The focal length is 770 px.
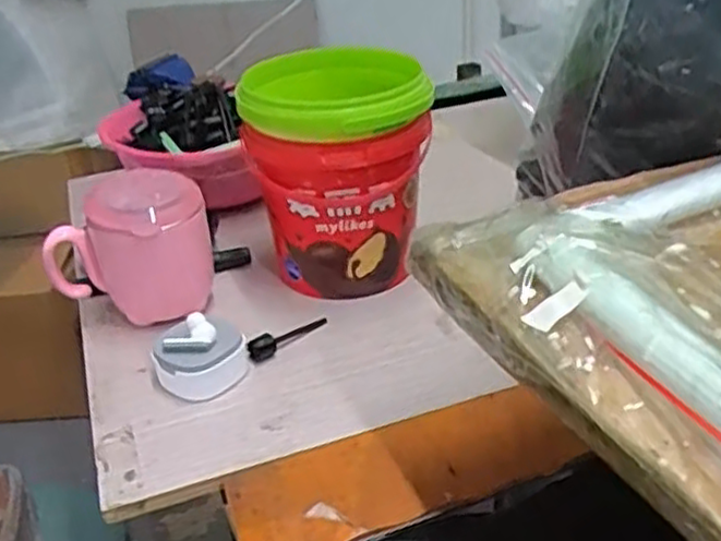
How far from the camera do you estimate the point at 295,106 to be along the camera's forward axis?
19.44 inches

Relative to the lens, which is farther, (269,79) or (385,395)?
(269,79)

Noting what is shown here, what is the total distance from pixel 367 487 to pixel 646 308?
0.649ft

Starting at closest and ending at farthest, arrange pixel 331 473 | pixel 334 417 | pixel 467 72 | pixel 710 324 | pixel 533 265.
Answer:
pixel 710 324 → pixel 533 265 → pixel 331 473 → pixel 334 417 → pixel 467 72

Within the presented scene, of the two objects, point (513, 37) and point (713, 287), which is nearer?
point (713, 287)

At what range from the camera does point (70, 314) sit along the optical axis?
1463mm

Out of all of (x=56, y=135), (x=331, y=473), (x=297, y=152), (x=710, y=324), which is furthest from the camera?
(x=56, y=135)

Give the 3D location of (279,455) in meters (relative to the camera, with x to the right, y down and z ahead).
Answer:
(-0.046, 0.106, 0.442)

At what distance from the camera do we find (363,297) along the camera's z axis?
578 millimetres

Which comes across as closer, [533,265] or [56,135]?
[533,265]

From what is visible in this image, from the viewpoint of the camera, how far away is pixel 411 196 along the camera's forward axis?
558mm

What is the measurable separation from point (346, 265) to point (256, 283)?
8.9 centimetres

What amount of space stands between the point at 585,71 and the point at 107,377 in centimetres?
35.9

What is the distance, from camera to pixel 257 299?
1.912ft

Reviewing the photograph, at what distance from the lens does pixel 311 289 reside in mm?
579

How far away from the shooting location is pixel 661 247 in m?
0.320

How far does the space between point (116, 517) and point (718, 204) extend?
1.132ft

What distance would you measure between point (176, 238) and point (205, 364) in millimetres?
109

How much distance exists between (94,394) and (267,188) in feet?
0.593

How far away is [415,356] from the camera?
513 mm

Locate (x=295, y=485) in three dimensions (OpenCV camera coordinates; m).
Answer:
(-0.035, 0.116, 0.416)

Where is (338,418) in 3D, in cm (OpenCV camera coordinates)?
(-1.3, 8.9, 46.4)

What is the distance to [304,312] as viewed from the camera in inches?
21.91
